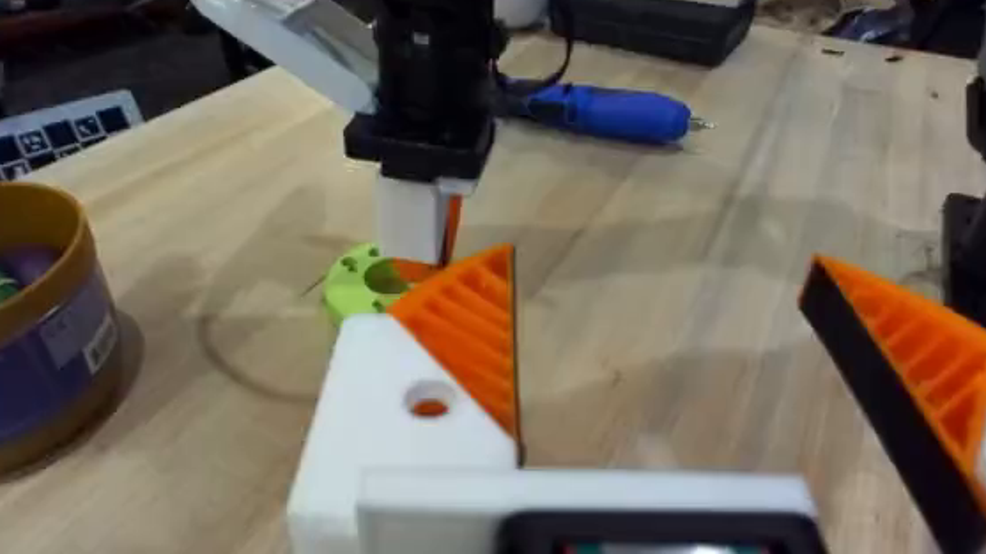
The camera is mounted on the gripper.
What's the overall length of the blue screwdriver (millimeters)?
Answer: approx. 201 mm
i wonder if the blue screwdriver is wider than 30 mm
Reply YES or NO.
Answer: YES
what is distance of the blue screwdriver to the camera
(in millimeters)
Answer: approx. 596 mm
